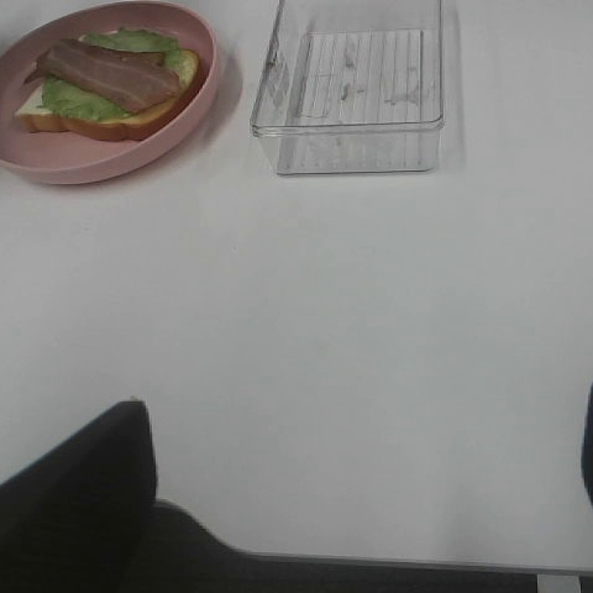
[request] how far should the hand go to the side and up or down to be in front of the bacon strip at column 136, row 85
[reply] Left by 15.9 centimetres; up by 3.7 centimetres
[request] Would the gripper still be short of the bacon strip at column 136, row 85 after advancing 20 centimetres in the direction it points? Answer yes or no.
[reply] Yes
